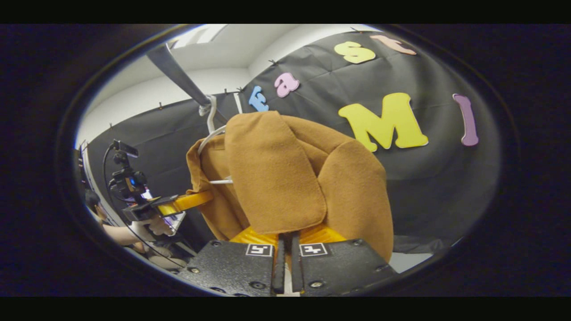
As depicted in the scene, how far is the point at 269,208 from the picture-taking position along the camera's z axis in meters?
0.11

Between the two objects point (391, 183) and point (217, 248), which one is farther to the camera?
point (391, 183)

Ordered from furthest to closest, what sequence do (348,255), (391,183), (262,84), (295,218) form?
(262,84)
(391,183)
(295,218)
(348,255)

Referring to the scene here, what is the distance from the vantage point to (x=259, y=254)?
0.06 metres

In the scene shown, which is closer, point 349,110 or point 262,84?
point 349,110

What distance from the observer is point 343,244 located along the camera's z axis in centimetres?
6.8

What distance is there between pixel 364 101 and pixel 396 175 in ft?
1.43

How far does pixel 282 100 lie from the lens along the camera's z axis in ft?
2.48

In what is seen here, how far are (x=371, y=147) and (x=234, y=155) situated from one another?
2.128ft

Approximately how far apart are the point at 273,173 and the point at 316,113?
2.298ft

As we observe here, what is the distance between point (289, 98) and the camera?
72.1 centimetres

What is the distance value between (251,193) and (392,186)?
2.370 ft

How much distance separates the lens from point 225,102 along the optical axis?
96.1 centimetres

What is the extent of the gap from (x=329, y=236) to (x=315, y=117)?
2.425ft

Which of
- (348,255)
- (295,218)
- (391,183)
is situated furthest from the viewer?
(391,183)

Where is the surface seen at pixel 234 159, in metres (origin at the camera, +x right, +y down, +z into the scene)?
(-0.049, -0.013, 0.121)

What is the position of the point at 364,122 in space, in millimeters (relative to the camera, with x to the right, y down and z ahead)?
(376, -262, 517)

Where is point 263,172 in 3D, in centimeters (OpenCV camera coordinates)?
(-1.9, 0.1, 11.4)

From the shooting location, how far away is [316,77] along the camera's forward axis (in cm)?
54.5

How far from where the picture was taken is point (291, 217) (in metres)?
0.10

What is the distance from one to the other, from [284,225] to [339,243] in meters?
0.05

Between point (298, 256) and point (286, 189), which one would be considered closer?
point (298, 256)

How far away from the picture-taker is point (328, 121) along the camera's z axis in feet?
2.15
